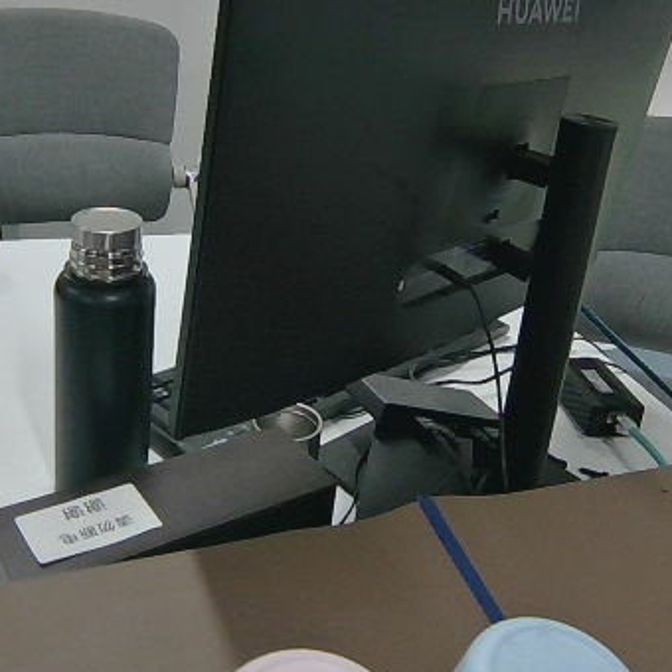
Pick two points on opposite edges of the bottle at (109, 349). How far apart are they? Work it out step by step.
True size: about 6.5 cm
Edge pixels: (56, 350), (151, 349)
Size in pixels = sqrt((151 - 56)^2 + (350 - 349)^2) = 95 px
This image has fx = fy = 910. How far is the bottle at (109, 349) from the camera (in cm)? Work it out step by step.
Depth = focal length * true size / size in pixels = 910 * 6.5 / 95 = 62.3 cm
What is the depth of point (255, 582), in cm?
50.7
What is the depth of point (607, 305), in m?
1.683
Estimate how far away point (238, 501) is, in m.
0.623
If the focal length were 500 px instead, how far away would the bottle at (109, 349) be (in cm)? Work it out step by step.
Depth = focal length * true size / size in pixels = 500 * 6.5 / 95 = 34.2 cm
